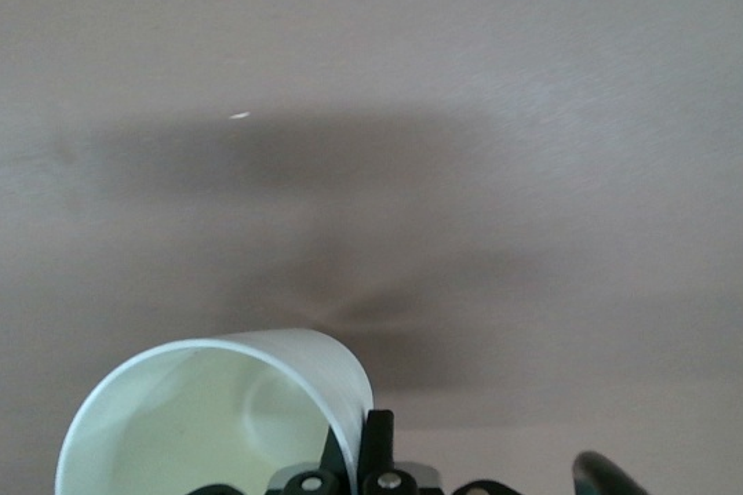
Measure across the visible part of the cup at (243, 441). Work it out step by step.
True span ≈ 7.5 cm
Endpoints: (65, 441), (359, 441)
Span in the image = 359 - 65 = 294 px
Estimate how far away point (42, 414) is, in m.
0.24
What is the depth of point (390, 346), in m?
0.22
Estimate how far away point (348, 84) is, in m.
0.20
